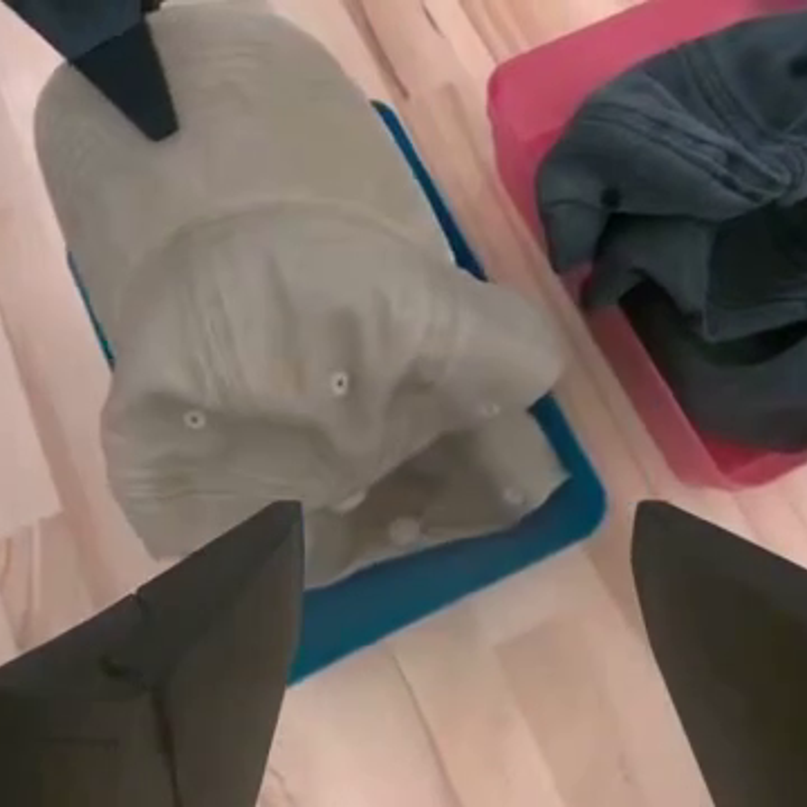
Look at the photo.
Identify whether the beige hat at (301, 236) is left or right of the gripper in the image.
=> left
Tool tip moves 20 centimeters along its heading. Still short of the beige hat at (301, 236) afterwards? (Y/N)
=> N
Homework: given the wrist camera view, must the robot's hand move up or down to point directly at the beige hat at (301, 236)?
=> up
